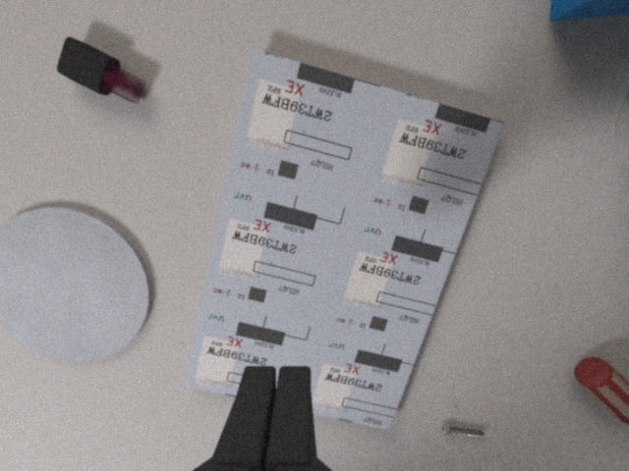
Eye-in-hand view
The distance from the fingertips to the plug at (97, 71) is 0.165 meters.
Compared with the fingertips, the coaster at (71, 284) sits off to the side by 0.122 meters to the left.
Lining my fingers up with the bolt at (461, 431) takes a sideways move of 0.106 meters to the right.
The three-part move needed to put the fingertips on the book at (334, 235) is 0.024 meters to the right, 0.039 meters up and 0.076 meters forward.
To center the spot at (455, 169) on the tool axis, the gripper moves 0.084 meters to the right and 0.073 meters up.
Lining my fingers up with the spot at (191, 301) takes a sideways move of 0.058 meters to the left.
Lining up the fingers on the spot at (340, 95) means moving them 0.025 meters to the right and 0.108 meters up.
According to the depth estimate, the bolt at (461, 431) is 0.221 meters from the camera.
